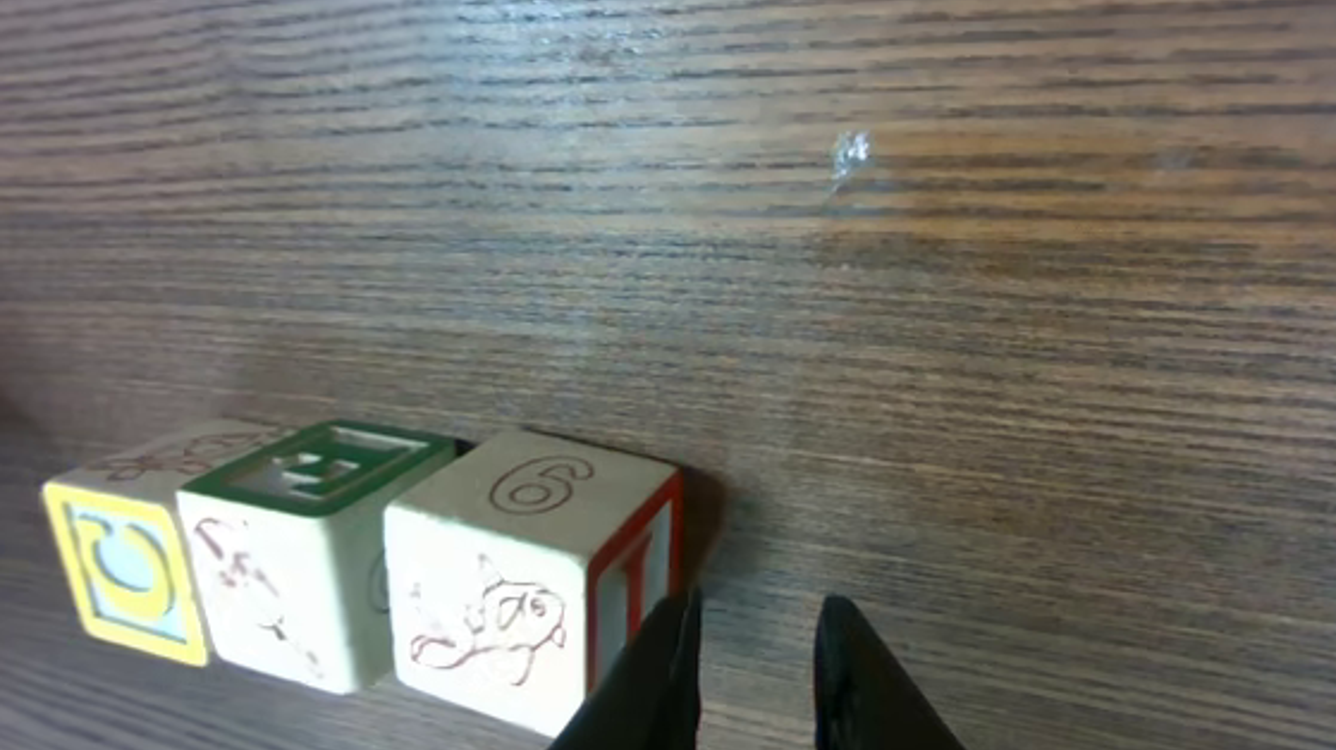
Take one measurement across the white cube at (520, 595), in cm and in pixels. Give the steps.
Physical span: about 3.9 cm
Edge pixels: (493, 714), (557, 440)
Span in the image = sqrt((557 - 493)^2 + (714 - 440)^2) = 281 px
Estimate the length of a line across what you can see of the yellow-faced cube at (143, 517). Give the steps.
Physical span: about 3.5 cm
Edge pixels: (103, 639), (171, 435)
Span in the image = sqrt((171 - 103)^2 + (639 - 435)^2) = 215 px
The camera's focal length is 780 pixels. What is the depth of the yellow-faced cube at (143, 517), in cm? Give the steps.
Depth = focal length * physical span / span in the image = 780 * 3.5 / 215 = 12.7 cm
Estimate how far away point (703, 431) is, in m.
0.116
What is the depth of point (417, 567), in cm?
10.2
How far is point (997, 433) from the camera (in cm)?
10.2
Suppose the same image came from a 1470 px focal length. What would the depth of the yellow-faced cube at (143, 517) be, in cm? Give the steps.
Depth = focal length * physical span / span in the image = 1470 * 3.5 / 215 = 23.9 cm
